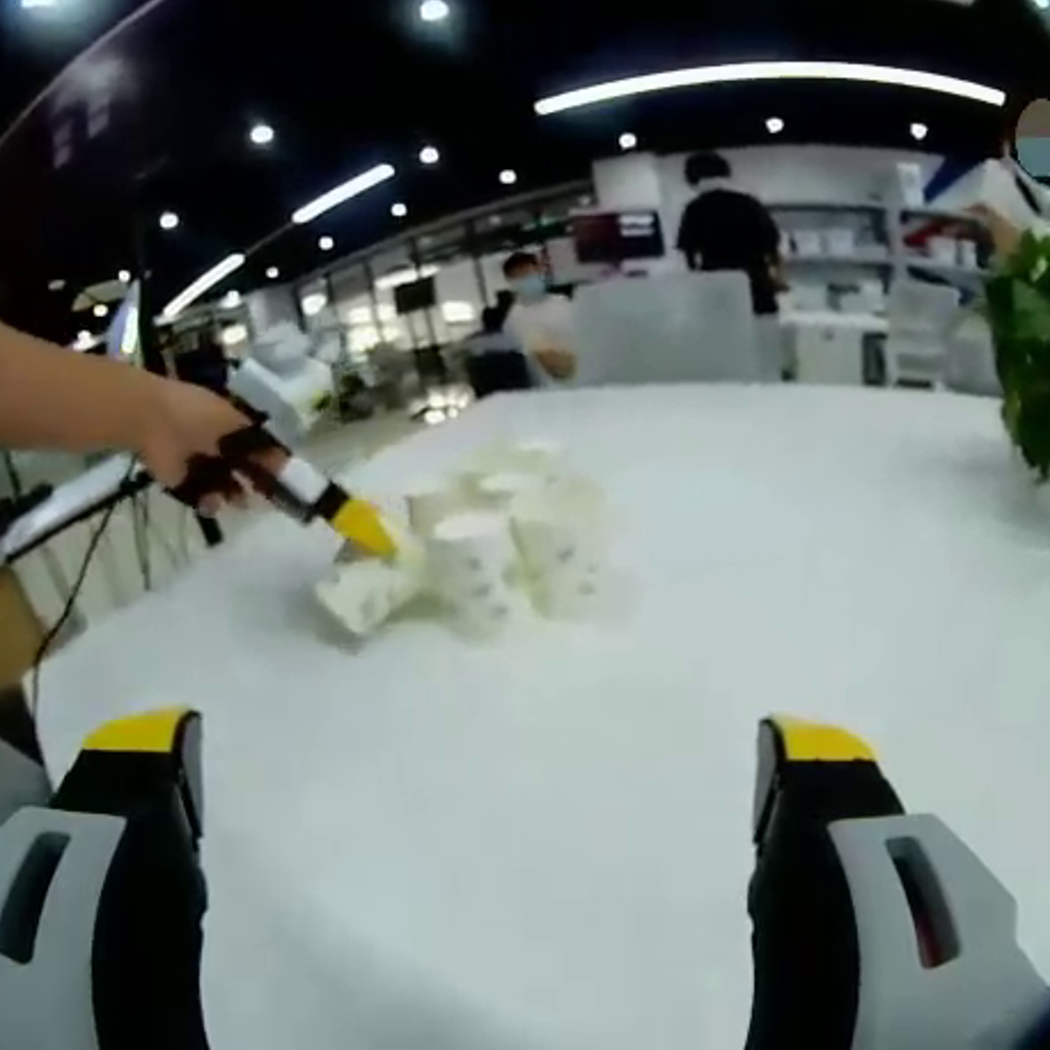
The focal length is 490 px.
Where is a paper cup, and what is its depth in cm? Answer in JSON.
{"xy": [473, 551], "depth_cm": 31.8}
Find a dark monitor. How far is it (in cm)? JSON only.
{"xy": [629, 234], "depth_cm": 255.8}
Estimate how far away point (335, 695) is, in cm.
31.2
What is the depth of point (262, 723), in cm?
29.3
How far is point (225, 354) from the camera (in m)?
5.174
